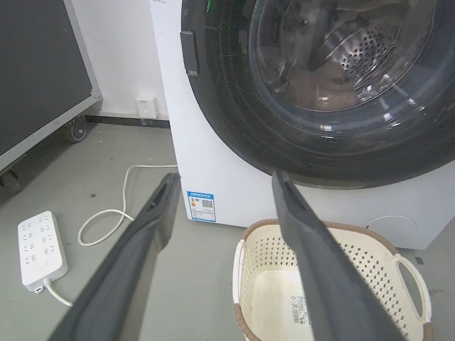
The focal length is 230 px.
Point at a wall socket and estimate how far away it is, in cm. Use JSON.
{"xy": [146, 105], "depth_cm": 108.3}
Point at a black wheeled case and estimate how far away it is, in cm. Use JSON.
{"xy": [7, 70], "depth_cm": 67.9}
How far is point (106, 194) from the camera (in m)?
0.794
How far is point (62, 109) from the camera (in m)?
0.911
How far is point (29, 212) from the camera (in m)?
0.742
